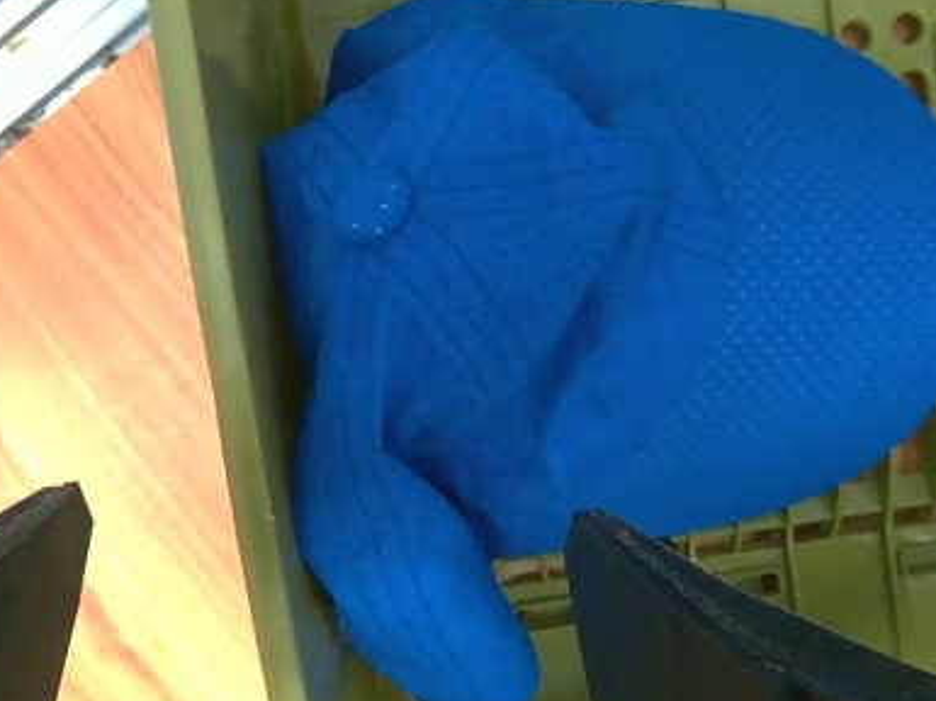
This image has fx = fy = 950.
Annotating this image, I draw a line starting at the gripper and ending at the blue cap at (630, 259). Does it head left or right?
right
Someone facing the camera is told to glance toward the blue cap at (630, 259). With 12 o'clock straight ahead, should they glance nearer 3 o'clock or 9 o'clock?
9 o'clock
